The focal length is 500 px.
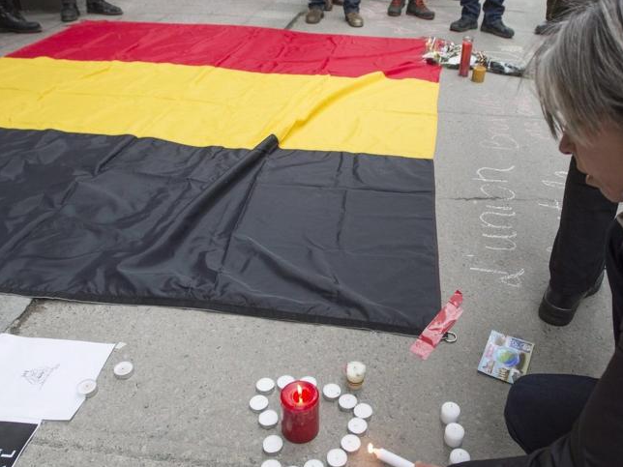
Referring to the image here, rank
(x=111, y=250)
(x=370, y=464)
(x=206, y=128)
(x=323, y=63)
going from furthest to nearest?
(x=323, y=63), (x=206, y=128), (x=111, y=250), (x=370, y=464)

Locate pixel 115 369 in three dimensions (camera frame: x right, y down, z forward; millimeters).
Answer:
(-556, 390, 1465)

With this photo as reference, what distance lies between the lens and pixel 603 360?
4.88 feet

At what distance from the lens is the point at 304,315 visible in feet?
5.40

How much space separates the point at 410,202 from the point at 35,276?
1.49 m

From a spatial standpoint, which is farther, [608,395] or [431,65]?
[431,65]

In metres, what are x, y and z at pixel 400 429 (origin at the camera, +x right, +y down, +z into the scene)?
(0.24, 0.52, 1.31)

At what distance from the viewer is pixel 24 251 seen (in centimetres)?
193

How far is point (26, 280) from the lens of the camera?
1808 millimetres

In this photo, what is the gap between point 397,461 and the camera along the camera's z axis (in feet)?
3.78

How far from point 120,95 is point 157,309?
200 cm

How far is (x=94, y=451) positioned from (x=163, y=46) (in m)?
3.56

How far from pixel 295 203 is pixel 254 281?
54 cm

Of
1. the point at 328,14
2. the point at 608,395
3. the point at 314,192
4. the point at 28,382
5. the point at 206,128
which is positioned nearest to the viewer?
the point at 608,395

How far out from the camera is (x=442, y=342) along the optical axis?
1557 millimetres

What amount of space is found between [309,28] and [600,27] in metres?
4.51

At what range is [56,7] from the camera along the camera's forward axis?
18.6 ft

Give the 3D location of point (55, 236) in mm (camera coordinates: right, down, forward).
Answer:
(-987, 13, 2014)

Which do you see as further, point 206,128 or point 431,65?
point 431,65

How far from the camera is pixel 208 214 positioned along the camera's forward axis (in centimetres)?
215

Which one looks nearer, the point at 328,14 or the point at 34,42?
the point at 34,42

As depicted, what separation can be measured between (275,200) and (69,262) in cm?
84

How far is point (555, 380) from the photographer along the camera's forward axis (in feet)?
3.65
